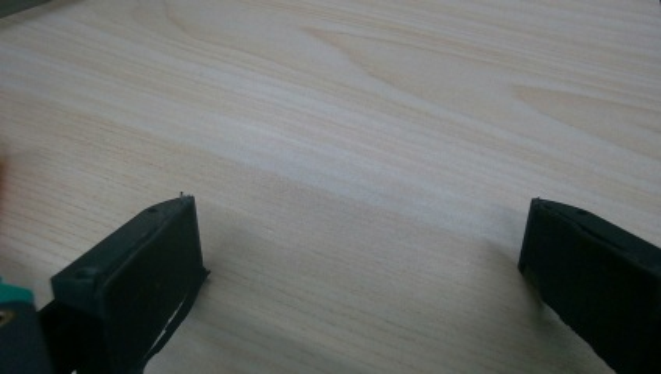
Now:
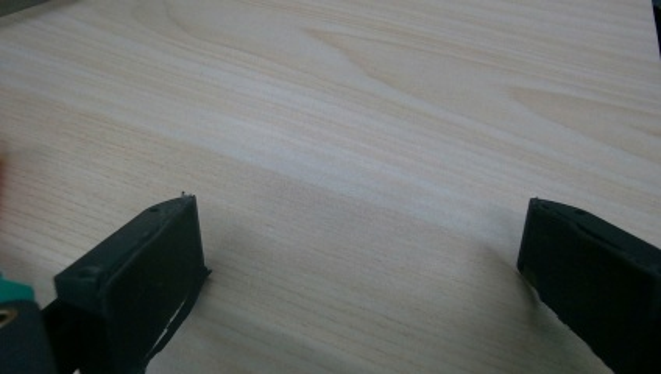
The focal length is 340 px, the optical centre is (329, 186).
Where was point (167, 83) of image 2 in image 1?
[166, 84]
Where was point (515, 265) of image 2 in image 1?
[516, 267]
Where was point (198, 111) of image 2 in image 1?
[197, 112]
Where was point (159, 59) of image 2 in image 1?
[158, 60]
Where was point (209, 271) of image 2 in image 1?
[208, 272]
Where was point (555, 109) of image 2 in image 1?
[559, 108]
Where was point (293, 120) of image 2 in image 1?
[293, 121]
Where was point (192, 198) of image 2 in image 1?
[191, 199]
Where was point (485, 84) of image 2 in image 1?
[488, 83]
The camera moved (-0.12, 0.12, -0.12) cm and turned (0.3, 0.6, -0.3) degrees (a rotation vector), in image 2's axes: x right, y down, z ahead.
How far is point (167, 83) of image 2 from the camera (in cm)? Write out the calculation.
Match in image 1: (166, 84)
Lens distortion: small
Corrected for the turn = (166, 84) rotated by (-0.3, -0.6, 0.3) degrees = (162, 85)
Parallax in x = 162 - 167 = -5 px, too small to triangulate
Depth by eye ≈ 13.1 cm
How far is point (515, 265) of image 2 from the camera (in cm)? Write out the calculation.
Match in image 1: (516, 267)
Lens distortion: small
Corrected for the turn = (516, 267) rotated by (-0.3, -0.6, 0.3) degrees = (511, 269)
Parallax in x = 511 - 515 = -4 px, too small to triangulate
Depth by eye ≈ 10.0 cm
